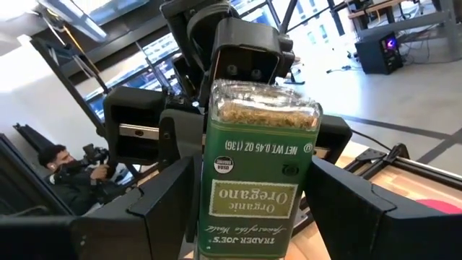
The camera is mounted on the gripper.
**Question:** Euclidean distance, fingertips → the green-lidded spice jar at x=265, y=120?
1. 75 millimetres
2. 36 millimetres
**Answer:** 2

